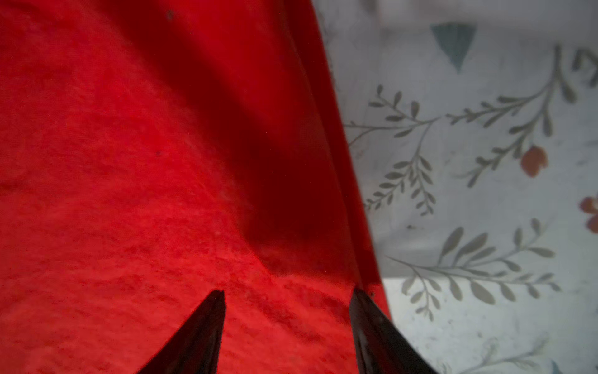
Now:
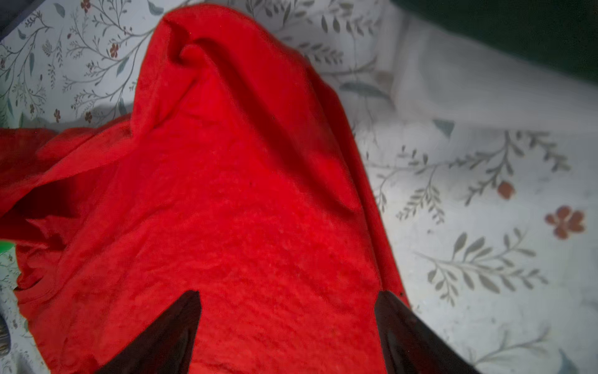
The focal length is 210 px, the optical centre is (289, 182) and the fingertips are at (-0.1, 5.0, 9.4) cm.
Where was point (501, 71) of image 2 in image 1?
out of view
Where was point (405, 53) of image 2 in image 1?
out of view
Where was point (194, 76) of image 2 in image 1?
out of view
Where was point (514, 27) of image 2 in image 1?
out of view
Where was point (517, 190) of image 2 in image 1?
[552, 160]
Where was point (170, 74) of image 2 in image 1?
out of view
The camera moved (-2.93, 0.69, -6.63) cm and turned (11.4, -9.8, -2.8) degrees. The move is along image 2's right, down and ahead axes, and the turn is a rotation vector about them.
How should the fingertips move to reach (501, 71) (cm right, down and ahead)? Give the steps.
In image 1: out of view, so can't triangulate
Depth ~ 10.2 cm
Right of the camera ~ 10.4 cm
Down from the camera ~ -5.0 cm
From the fingertips = (right, down, depth) - fingertips = (10.4, -5.0, 10.2) - (-0.1, 5.0, 9.4) = (10.5, -10.0, 0.8) cm
Would closing now pinch that exact spot? no
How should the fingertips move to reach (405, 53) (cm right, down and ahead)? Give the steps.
In image 1: out of view, so can't triangulate
Depth ~ 12.0 cm
Right of the camera ~ 6.7 cm
Down from the camera ~ -6.9 cm
From the fingertips = (right, down, depth) - fingertips = (6.7, -6.9, 12.0) - (-0.1, 5.0, 9.4) = (6.8, -11.9, 2.6) cm
Would closing now pinch that exact spot? no
